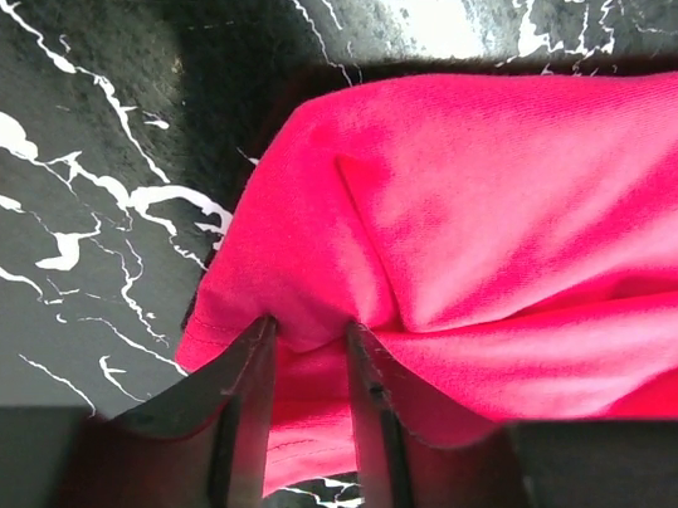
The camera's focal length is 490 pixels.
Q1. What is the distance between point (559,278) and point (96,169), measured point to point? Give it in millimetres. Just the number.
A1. 124

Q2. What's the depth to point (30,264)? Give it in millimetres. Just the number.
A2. 132

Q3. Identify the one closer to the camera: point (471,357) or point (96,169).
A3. point (96,169)

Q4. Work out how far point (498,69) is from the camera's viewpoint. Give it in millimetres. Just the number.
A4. 116

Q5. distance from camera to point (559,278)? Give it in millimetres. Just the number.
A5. 136

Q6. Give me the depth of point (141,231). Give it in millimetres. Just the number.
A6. 130

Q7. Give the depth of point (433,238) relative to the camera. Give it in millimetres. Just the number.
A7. 126

